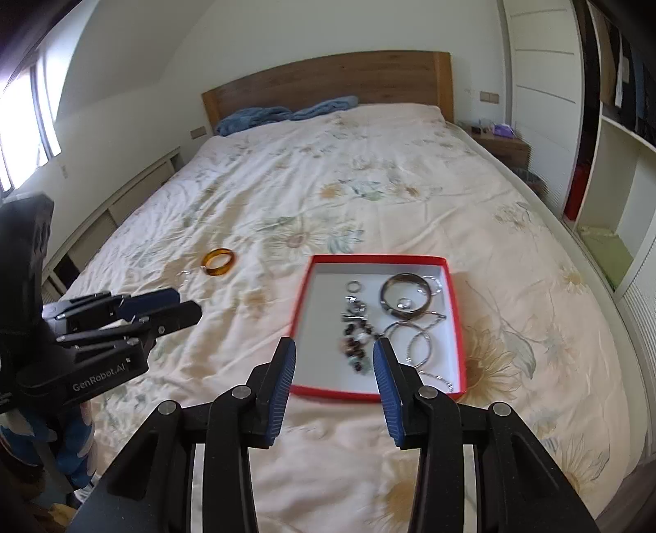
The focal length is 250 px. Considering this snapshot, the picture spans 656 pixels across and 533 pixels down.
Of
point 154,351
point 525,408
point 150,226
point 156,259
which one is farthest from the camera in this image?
point 150,226

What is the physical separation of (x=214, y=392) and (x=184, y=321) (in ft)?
0.649

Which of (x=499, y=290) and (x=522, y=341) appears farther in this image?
(x=499, y=290)

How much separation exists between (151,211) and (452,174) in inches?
46.31

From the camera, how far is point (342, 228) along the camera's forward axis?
488 mm

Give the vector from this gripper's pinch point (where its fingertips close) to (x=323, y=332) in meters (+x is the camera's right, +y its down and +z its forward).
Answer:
(-0.015, 0.035, 0.208)

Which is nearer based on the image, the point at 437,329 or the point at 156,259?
the point at 437,329

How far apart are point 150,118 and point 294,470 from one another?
2426mm

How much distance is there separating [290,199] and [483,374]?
1.889 ft

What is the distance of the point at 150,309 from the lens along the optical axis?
0.159 m

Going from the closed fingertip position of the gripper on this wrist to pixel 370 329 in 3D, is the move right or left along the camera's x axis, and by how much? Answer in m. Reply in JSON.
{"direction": "right", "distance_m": 0.045}

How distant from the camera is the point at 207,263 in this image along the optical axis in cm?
49.8

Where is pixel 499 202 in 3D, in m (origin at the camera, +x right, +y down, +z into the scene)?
(0.382, -0.178, 0.474)

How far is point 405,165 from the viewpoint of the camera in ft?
2.273

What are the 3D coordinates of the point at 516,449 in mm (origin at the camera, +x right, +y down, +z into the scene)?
(56, 53, 49)

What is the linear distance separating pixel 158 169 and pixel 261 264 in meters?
2.009

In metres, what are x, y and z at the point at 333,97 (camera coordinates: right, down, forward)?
(-0.003, -1.263, 1.424)

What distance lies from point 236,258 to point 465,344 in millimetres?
445

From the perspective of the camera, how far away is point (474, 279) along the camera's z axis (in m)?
0.343

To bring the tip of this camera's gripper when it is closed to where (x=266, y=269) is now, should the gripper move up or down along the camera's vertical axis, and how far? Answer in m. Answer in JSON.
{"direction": "up", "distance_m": 0.055}

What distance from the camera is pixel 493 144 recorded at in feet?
4.025

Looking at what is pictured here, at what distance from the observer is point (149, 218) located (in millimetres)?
825

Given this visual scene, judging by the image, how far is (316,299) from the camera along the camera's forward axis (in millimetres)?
376

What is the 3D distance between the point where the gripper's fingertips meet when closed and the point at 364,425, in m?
0.166

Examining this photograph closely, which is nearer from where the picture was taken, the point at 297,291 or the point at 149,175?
the point at 297,291

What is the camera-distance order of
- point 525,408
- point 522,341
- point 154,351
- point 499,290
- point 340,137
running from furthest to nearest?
1. point 340,137
2. point 154,351
3. point 499,290
4. point 522,341
5. point 525,408

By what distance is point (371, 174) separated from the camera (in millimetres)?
671
